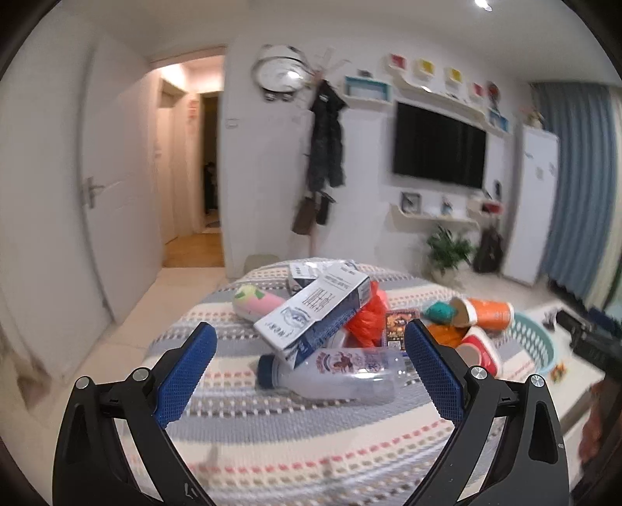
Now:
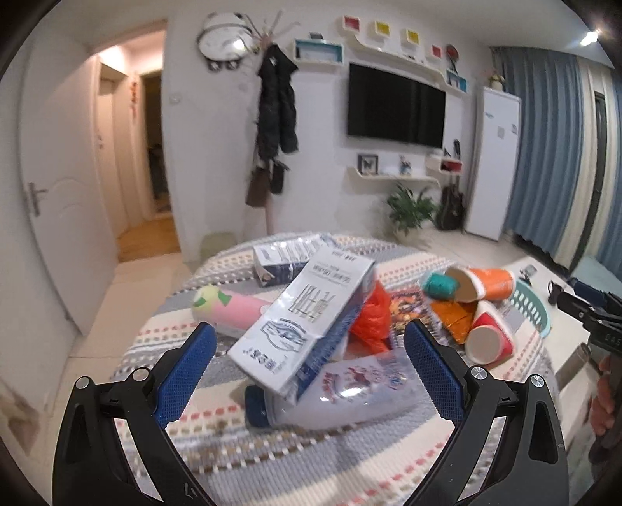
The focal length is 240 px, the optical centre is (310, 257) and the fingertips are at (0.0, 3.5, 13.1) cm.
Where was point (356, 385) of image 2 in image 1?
[341, 364]
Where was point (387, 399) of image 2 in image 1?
[364, 381]
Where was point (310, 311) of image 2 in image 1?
[316, 305]
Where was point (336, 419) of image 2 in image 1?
[324, 392]
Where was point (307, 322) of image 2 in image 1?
[313, 311]
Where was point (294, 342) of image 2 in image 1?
[301, 322]
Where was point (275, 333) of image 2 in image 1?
[289, 316]
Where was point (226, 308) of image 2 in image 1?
[260, 301]
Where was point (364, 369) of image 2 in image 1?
[350, 355]
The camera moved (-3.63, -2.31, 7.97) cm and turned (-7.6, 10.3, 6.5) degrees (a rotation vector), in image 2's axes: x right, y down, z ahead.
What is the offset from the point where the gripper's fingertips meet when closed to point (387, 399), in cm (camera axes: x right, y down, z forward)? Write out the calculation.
Match in image 1: (364, 381)
Lens distortion: too large to triangulate
Depth ≈ 16.4 cm
Right of the camera ≈ 6.2 cm
Down from the camera ≈ 11.6 cm
From the fingertips = (right, down, depth) - fingertips = (6.2, 11.6, 16.4) - (0.0, 3.5, 13.1) = (6.2, 8.1, 3.3) cm
Would closing now pinch that exact spot? no
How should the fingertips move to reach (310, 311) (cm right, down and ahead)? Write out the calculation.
Match in image 1: (316, 305)
Lens distortion: small
With the camera's turn undone = (316, 305) rotated by (7.6, -10.3, -6.5) degrees = (276, 274)
Disparity in y = 274 - 311 = -37 px
Pixels from centre = 274 - 257 = 17 px
Depth = (focal length * move down - pixels from centre * move ahead) / disparity = (240 * (-2.31) - 17 * 7.97) / (-37) = (-554.4 - 135.49) / (-37) = -689.89 / (-37) = 18.6 cm
Right of the camera ≈ -0.1 cm
Down from the camera ≈ 4.3 cm
From the fingertips = (right, down, depth) - fingertips = (-0.1, 4.3, 18.6) - (0.0, 3.5, 13.1) = (-0.1, 0.8, 5.5) cm
Would closing now pinch that exact spot? no
